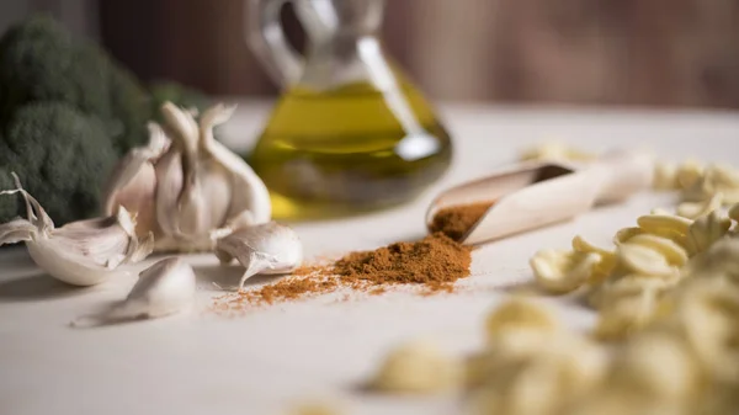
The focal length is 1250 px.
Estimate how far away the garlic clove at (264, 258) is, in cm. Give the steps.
Edge pixels: (220, 262), (299, 237)
Actual span ~ 2.6 cm
Span in the image = sqrt((299 - 220)**2 + (262 - 237)**2) = 83 px
Distance = focal length * actual span / span in the image = 1250 * 2.6 / 83 = 39.2 cm
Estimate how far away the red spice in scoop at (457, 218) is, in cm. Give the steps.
Edge pixels: (429, 229), (493, 202)
Actual span ~ 2.4 cm
Span in the image = sqrt((493 - 429)**2 + (229 - 202)**2) = 69 px
Distance = focal length * actual span / span in the image = 1250 * 2.4 / 69 = 43.5 cm
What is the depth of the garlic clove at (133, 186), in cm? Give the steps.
Edge pixels: (151, 121), (138, 236)
Actual span ~ 3.8 cm
Span in the image = sqrt((151 - 138)**2 + (236 - 121)**2) = 116 px
Distance = focal length * actual span / span in the image = 1250 * 3.8 / 116 = 40.9 cm
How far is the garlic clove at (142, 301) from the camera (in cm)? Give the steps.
Edge pixels: (70, 322), (194, 298)
Actual span ~ 3.6 cm
Span in the image = sqrt((194 - 70)**2 + (322 - 298)**2) = 126 px
Distance = focal length * actual span / span in the image = 1250 * 3.6 / 126 = 35.7 cm
